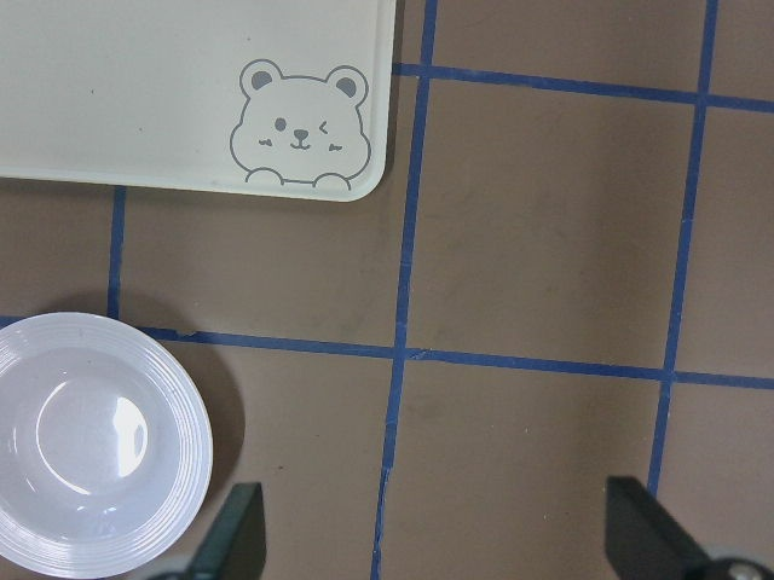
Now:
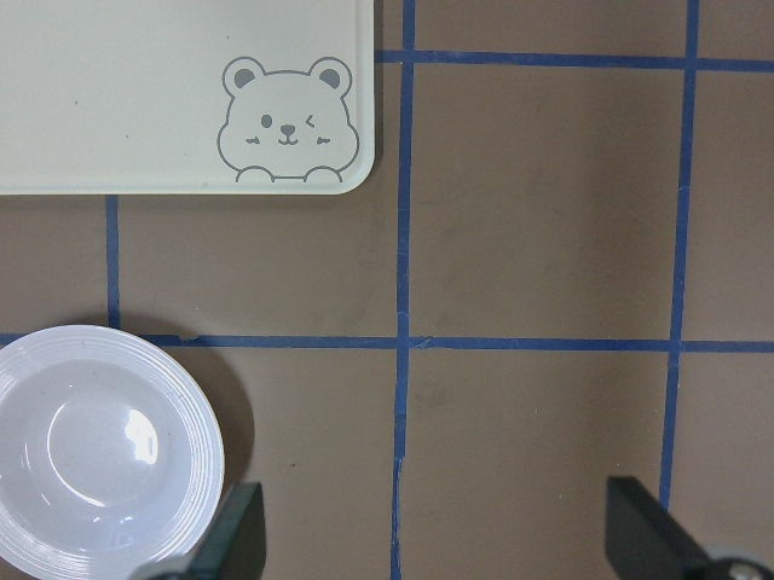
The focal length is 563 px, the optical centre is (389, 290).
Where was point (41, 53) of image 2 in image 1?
[61, 40]
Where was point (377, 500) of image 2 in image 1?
[362, 509]
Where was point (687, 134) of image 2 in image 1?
[694, 168]
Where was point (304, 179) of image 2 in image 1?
[313, 184]
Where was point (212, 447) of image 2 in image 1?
[201, 444]
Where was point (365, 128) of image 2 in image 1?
[378, 139]
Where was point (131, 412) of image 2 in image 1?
[123, 403]
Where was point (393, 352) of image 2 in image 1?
[389, 361]
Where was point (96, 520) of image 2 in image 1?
[80, 508]
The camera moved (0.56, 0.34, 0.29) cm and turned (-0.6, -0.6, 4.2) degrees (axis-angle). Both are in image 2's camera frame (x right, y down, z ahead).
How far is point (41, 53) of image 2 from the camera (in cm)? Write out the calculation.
In image 1: (61, 40)
Lens distortion: small
Without the rotation = (61, 40) rotated by (0.6, 0.6, -4.2) degrees = (50, 59)
Parallax in x = 50 - 41 = 9 px, too small to triangulate
Depth by eye ≈ 45.3 cm
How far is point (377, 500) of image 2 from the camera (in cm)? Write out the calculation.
In image 1: (362, 509)
Lens distortion: small
Without the rotation = (362, 509) rotated by (0.6, 0.6, -4.2) degrees = (384, 503)
Parallax in x = 384 - 377 = 7 px, too small to triangulate
Depth by eye ≈ 50.1 cm
